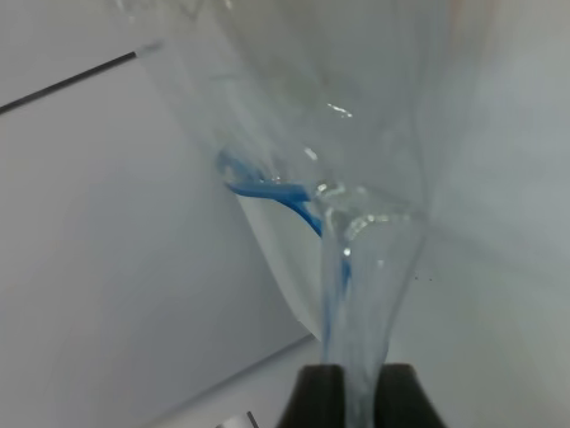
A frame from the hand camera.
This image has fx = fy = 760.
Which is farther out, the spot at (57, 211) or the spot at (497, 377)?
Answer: The spot at (57, 211)
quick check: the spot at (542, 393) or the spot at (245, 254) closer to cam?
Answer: The spot at (542, 393)
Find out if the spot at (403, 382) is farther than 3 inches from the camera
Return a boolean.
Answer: True
